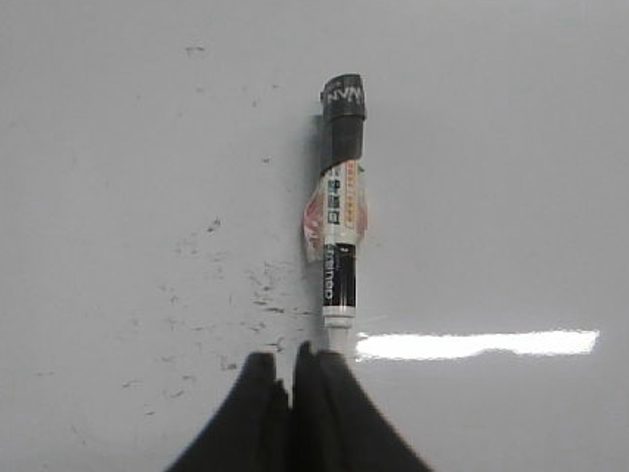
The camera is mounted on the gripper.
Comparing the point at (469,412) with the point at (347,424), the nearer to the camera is the point at (347,424).
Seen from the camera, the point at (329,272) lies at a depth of 31.8 cm.
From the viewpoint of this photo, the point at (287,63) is 36.3 cm away.
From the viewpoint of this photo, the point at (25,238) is 34.7 cm away.
